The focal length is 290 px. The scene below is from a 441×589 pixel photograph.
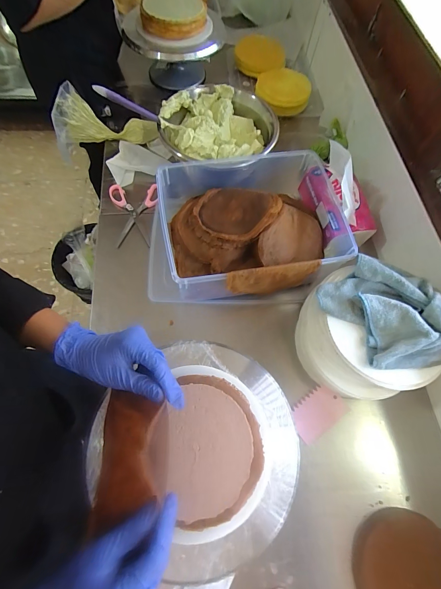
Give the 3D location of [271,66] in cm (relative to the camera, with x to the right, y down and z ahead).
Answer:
(16.5, -73.7, 93.9)

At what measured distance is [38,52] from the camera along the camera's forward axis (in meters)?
0.737

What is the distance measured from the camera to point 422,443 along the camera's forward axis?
572mm

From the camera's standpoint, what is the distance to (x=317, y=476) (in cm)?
52.4

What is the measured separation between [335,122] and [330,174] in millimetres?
252

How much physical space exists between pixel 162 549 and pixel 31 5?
0.918 meters

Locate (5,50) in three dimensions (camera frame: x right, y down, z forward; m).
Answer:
(-1.136, -1.285, 1.531)

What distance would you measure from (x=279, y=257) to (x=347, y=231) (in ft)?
0.522

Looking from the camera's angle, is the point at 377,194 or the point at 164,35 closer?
the point at 377,194

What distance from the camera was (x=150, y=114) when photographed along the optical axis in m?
0.666

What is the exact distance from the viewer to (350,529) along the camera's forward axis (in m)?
0.492

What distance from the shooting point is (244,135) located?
743mm

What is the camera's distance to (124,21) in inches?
35.20

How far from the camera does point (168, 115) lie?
0.713 metres

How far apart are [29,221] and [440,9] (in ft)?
6.824

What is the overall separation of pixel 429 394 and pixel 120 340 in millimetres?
622

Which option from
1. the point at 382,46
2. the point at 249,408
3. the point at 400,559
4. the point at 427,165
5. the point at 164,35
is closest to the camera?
the point at 249,408

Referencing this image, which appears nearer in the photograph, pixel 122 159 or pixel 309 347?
pixel 309 347

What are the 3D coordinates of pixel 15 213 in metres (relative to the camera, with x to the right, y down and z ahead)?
(-1.139, -0.453, 1.613)

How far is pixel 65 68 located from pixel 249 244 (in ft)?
2.333

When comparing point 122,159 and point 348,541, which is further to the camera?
point 122,159

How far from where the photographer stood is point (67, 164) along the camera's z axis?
1744 millimetres

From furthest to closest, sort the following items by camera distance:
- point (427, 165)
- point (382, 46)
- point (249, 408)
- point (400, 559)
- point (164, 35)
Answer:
point (164, 35) > point (382, 46) > point (427, 165) > point (400, 559) > point (249, 408)
